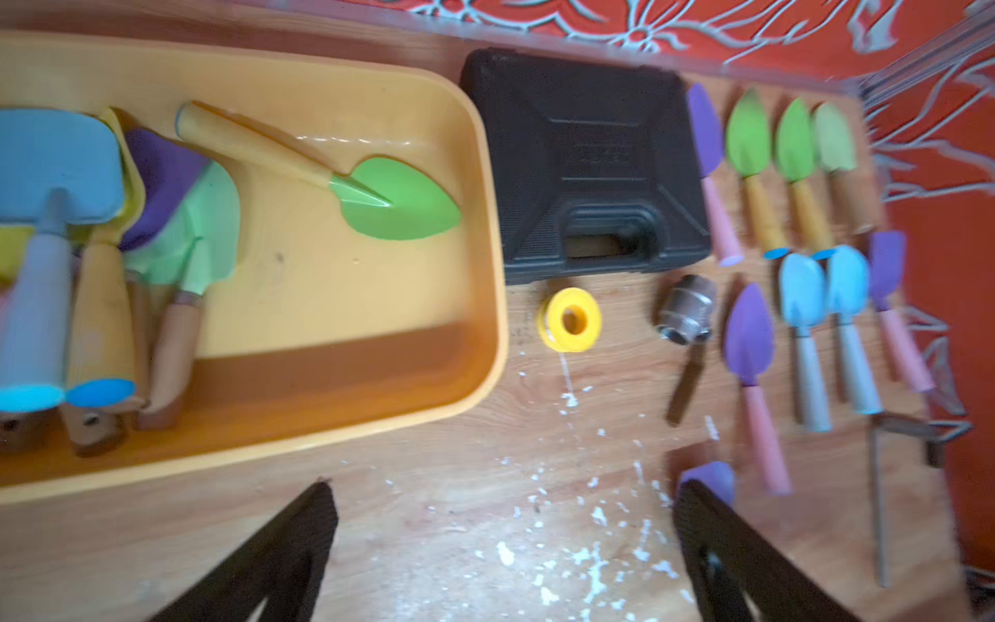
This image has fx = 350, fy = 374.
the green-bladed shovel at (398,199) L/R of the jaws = left
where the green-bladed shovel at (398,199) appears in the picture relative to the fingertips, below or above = above
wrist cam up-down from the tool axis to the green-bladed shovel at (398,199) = 2.3 centimeters up
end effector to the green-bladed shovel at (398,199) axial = 25.5 centimeters
